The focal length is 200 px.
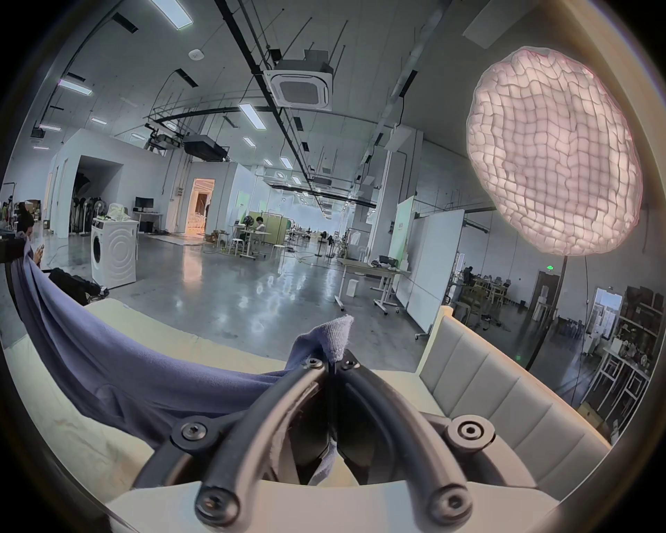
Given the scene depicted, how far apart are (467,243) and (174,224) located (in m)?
12.448

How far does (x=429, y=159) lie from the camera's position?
583.1 centimetres

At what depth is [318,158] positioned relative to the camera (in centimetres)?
732.1

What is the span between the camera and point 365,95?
384.7 cm

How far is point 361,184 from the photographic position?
23.023 feet

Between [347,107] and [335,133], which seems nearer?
[347,107]

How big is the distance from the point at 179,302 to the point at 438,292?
10.992 feet

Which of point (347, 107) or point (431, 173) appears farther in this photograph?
point (431, 173)

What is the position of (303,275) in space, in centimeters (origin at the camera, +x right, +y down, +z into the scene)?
(-70.1, 20.3, 462.9)

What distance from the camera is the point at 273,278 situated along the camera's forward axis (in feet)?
12.773

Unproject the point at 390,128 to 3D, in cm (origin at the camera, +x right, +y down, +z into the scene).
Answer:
(181.6, -440.3, 509.5)

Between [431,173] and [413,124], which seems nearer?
[413,124]

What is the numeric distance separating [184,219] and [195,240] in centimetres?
132.7

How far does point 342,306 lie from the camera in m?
2.979

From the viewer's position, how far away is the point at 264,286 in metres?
3.325

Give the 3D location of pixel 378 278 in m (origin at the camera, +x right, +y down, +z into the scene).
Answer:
(1.353, 0.351, 5.817)

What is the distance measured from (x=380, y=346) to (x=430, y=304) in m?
1.036

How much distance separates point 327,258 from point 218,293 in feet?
16.251

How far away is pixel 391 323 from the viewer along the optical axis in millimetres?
2788

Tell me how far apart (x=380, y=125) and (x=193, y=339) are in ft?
18.262

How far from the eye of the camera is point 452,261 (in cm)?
219.5

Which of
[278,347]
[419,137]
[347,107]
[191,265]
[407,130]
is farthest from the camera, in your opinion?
[419,137]

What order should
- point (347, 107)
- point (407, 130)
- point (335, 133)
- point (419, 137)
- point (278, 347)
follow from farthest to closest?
point (335, 133) > point (419, 137) > point (347, 107) > point (407, 130) > point (278, 347)
